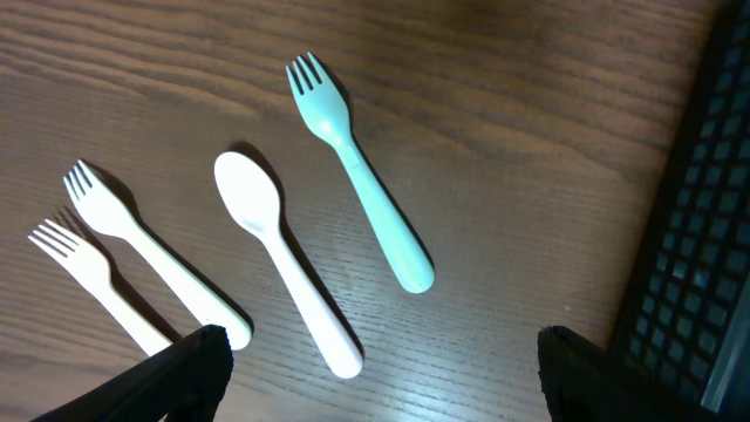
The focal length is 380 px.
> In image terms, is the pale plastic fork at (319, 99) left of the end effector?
Yep.
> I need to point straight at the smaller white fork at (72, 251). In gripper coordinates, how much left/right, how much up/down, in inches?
Left: 7.9 inches and down: 2.4 inches.
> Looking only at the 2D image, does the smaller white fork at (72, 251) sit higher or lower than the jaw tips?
Higher.
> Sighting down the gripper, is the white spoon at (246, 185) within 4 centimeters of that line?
Nope.
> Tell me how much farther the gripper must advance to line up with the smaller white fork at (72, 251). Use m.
Roughly 0.140 meters.
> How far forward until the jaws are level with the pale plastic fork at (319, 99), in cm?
Roughly 15.7 centimeters.
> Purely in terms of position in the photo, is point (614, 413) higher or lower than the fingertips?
Lower.
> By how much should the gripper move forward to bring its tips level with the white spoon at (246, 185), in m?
Roughly 0.143 meters.
